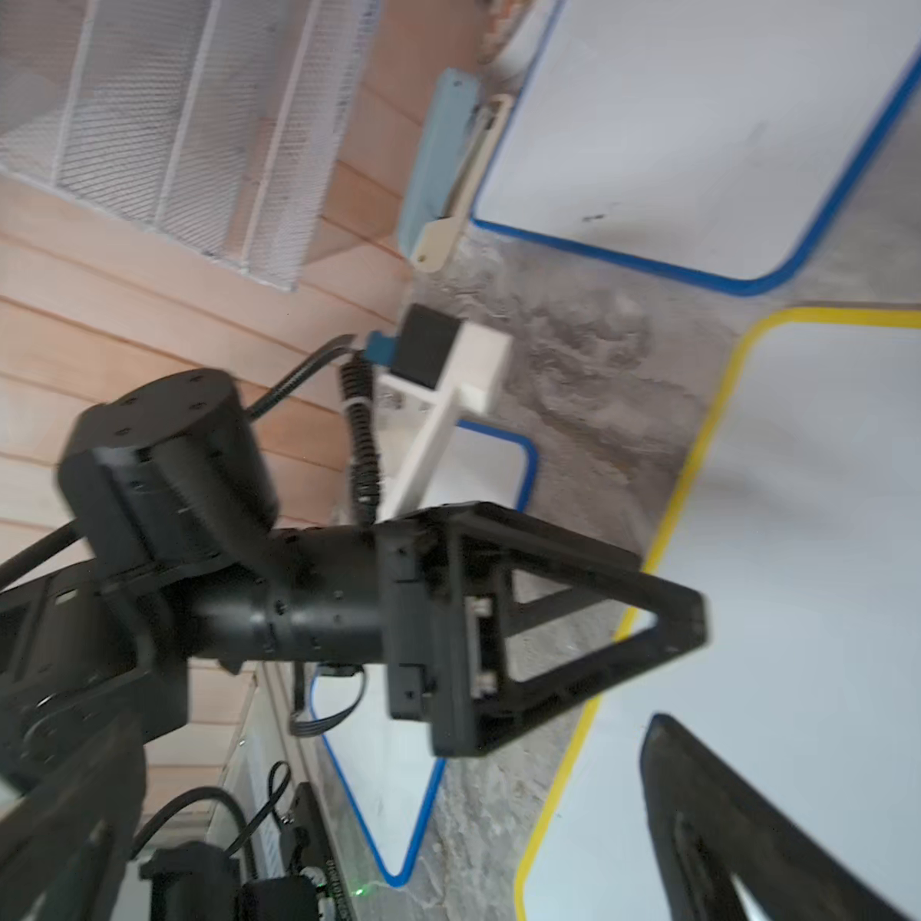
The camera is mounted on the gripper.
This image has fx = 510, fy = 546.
fingertips to the whiteboard at (913,526) along approach axis:
3.1 in
the whiteboard at (913,526) offset from gripper (L/R):
right: 6.6 in
